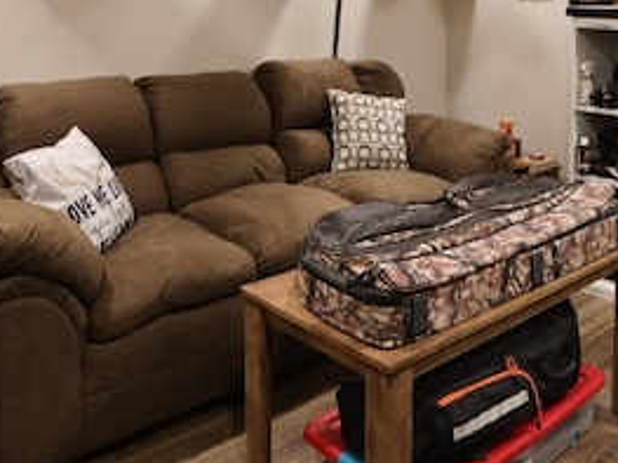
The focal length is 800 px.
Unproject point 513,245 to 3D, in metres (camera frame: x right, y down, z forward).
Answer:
(0.56, 0.04, 2.14)

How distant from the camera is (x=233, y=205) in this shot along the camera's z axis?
317 cm

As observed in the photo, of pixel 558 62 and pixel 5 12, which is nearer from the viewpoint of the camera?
pixel 5 12

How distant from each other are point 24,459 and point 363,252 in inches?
44.5

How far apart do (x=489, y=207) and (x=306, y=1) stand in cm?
218

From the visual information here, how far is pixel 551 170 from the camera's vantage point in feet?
13.3

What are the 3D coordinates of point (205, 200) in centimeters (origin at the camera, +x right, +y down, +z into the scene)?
(-42, -14, 333)

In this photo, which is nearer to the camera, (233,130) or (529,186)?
(529,186)

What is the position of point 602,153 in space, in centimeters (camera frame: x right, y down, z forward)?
(147, -39, 384)

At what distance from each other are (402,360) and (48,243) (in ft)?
3.56

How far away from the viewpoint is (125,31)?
360cm

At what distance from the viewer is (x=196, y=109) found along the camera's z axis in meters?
3.56

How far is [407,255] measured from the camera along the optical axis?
2.05m

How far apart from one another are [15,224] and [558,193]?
1.64m

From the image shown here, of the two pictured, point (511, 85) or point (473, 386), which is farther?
point (511, 85)

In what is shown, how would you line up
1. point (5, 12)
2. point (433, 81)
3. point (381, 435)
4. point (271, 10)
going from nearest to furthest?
point (381, 435) → point (5, 12) → point (271, 10) → point (433, 81)

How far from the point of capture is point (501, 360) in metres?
2.24

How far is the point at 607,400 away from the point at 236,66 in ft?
7.65

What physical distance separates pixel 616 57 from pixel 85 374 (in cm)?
294

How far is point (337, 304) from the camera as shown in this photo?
1986 millimetres

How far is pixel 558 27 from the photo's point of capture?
424 centimetres

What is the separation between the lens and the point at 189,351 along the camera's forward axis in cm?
268

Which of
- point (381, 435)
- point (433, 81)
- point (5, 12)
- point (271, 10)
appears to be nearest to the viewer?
point (381, 435)
